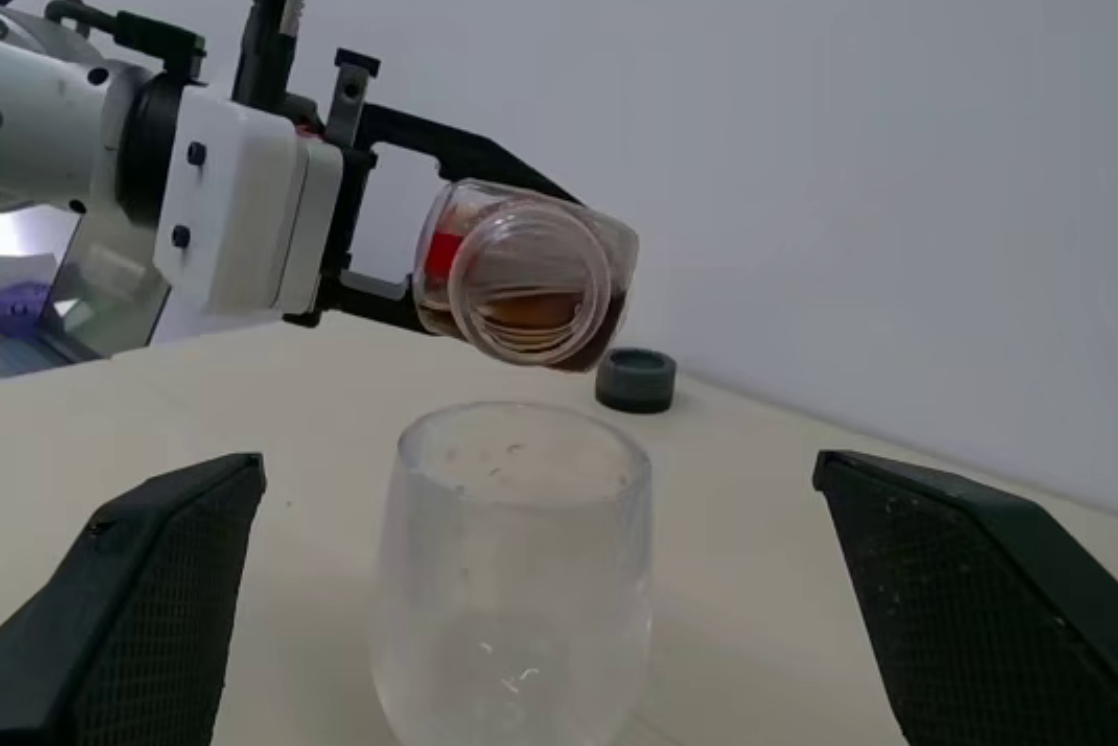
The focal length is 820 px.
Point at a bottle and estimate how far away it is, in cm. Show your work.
Pixel: (521, 274)
Opposite edges: (419, 248), (624, 306)
Span in pixels = √((624 - 419)² + (306 - 248)²) = 213 px
True span ≈ 5.7 cm
Depth = focal length × true span / span in pixels = 820 × 5.7 / 213 = 21.9 cm
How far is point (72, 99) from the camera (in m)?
0.228
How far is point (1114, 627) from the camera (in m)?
0.062
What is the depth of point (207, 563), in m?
0.082
